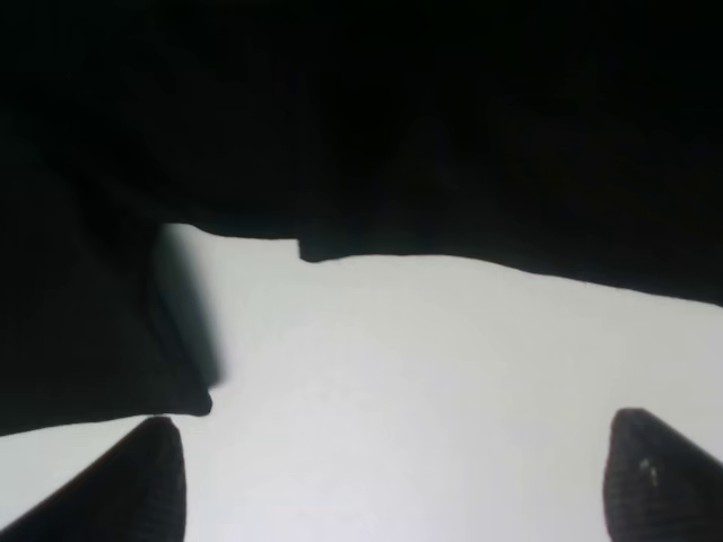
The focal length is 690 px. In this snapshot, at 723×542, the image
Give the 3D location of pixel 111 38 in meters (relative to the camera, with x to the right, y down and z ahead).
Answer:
(-0.075, -0.069, 0.209)

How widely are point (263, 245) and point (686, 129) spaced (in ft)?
0.427

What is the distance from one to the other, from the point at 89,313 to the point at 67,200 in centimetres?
3.9

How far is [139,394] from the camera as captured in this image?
0.814ft

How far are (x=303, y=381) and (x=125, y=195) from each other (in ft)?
0.283

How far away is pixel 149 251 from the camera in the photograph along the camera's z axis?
0.755 ft

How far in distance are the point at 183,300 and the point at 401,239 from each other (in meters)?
0.081

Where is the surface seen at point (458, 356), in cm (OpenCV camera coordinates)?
(3.2, 2.9, 22.8)

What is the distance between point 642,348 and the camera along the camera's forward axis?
0.216 m

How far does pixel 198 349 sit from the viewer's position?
244mm

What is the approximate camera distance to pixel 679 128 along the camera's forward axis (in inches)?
7.46

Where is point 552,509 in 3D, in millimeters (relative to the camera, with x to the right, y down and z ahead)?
(67, 84, 241)

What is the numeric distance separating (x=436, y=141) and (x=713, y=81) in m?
0.075

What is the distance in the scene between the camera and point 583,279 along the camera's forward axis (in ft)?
0.690

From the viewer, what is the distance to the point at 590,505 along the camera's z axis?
237 millimetres

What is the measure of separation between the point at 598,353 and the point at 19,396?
0.207m

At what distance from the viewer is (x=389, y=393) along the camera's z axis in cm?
23.8

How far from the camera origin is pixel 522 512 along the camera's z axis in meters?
0.243
